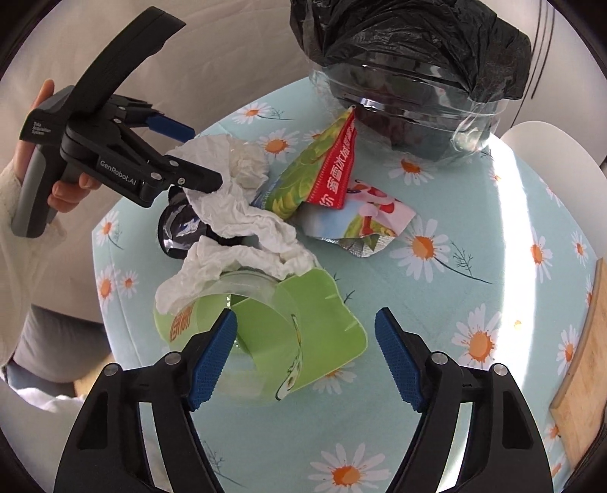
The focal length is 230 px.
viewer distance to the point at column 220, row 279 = 0.15 m.
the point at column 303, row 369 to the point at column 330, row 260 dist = 0.09 m.
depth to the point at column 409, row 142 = 0.18 m.
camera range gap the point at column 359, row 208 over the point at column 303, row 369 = 0.03 m.
